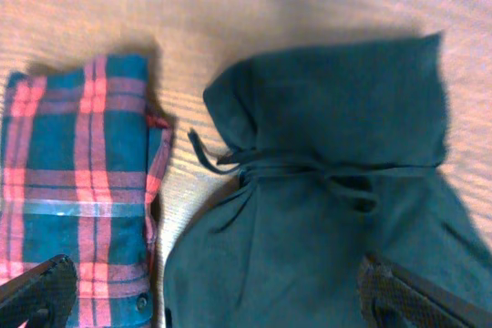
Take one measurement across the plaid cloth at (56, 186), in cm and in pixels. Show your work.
Physical size: about 13.8 cm
Edges: (2, 182), (155, 194)
Apparent size = sqrt((155 - 2)^2 + (194 - 182)^2) = 153 px
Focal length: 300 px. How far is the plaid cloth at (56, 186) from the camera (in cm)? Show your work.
Depth = focal length * physical size / apparent size = 300 * 13.8 / 153 = 27.1 cm
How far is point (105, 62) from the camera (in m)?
0.256
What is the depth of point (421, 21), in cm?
27.5
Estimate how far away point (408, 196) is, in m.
0.231
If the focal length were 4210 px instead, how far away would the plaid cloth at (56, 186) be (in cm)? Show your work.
Depth = focal length * physical size / apparent size = 4210 * 13.8 / 153 = 379.7 cm
